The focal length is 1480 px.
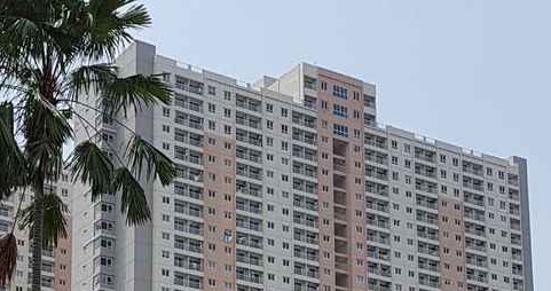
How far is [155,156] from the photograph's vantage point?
84.4ft

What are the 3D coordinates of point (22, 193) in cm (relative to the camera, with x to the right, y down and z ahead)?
(-425, 80, 2477)

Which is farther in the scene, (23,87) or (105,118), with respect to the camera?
(105,118)

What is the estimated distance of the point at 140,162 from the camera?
999 inches

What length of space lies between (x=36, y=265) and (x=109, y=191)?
6.21ft

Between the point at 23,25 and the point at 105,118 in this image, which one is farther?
the point at 105,118

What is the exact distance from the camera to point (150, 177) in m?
25.8

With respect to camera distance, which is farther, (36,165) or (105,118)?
(105,118)

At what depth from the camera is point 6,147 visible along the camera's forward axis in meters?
23.0

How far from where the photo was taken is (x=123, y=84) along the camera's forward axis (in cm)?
2577

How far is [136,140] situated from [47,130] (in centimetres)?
203

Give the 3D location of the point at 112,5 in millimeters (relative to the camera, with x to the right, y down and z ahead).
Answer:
(-2791, -2407, 25370)

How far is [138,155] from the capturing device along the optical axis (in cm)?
2526

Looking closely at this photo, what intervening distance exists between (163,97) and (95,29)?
6.54ft

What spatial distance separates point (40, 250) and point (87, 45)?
365cm

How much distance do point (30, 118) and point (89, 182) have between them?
173cm

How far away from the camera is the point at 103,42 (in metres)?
25.3

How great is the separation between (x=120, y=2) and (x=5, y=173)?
4.02 m

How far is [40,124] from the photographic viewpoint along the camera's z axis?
2396 centimetres

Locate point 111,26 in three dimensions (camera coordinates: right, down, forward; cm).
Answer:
(-280, -203, 2529)

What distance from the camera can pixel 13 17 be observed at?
2449 cm
